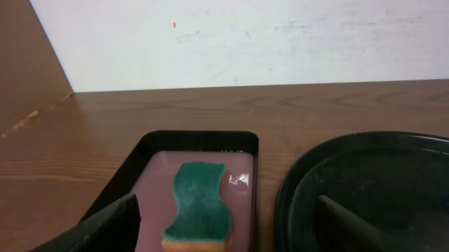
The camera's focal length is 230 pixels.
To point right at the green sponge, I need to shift 26 mm left and 127 mm down.
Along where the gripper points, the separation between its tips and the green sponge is 97 mm.
